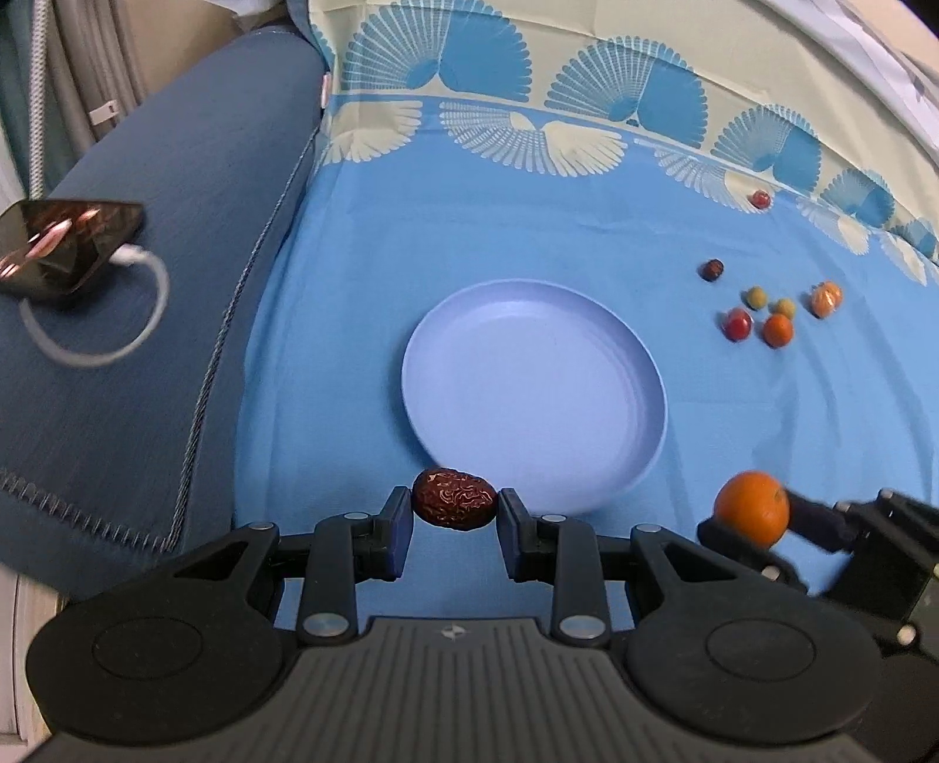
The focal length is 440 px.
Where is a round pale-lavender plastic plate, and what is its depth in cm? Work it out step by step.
Position in the image: (534, 353)
Edge pixels: (413, 331), (658, 453)
Size in the image = √((658 - 413)² + (453 - 331)²) = 274 px
True size ≈ 19.9 cm
Depth = focal length · true size / size in the image = 440 · 19.9 / 274 = 32.0 cm
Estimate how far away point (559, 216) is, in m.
0.451
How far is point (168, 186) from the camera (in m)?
0.227
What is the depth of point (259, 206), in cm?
33.6
